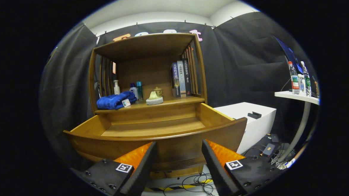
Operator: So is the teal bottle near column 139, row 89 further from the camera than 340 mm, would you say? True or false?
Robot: True.
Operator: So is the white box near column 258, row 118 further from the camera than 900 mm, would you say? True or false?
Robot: False.
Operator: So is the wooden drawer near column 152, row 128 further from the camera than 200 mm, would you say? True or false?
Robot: True.
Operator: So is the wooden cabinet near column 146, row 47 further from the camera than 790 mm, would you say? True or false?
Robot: False.
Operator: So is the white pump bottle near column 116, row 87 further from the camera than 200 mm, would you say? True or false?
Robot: True.
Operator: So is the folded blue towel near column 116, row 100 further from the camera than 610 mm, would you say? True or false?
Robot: False.
